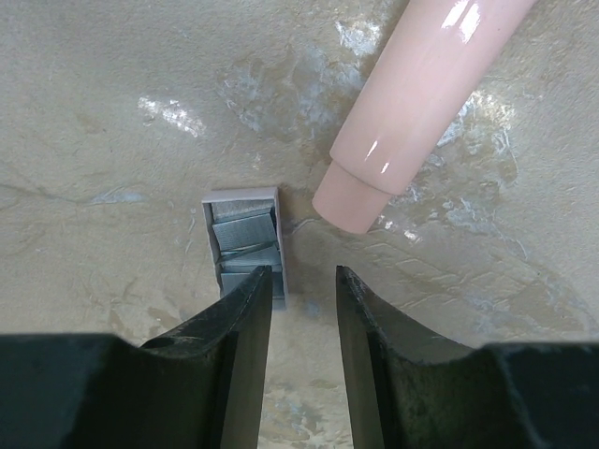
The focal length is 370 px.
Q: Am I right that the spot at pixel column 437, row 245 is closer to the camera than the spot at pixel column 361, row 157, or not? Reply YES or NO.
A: NO
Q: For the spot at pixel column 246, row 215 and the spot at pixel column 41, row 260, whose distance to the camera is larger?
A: The spot at pixel column 41, row 260
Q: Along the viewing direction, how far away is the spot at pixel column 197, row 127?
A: 14.7cm
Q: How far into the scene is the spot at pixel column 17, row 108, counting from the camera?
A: 14.7cm
